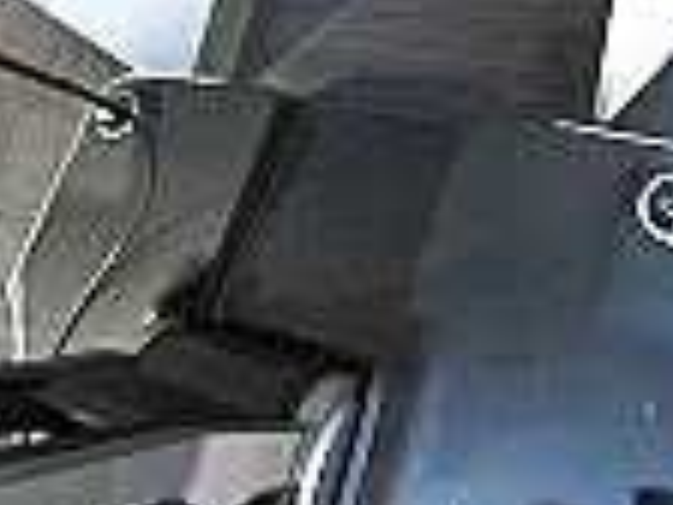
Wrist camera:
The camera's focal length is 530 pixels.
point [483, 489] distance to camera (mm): 378
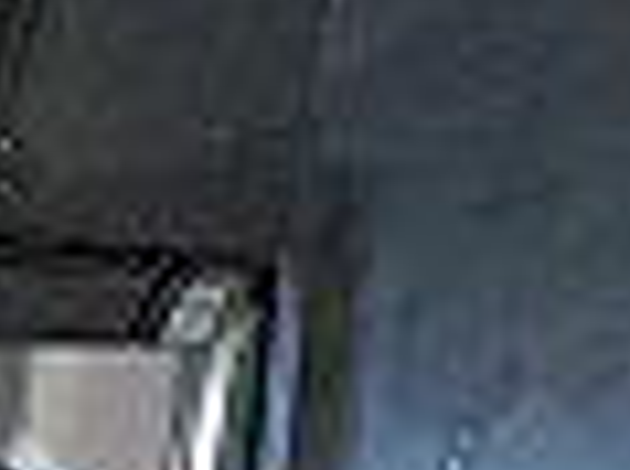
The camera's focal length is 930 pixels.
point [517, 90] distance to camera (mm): 427
